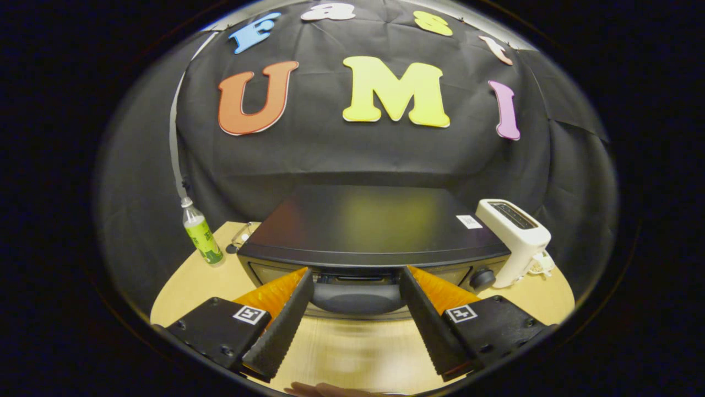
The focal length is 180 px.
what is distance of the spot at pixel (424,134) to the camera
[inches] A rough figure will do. Approximately 19 in.
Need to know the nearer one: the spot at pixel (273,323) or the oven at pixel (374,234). The spot at pixel (273,323).
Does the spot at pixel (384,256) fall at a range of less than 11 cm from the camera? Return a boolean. False
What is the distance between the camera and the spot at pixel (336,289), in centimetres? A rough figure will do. Approximately 14 cm.
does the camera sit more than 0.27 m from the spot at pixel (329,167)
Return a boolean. True
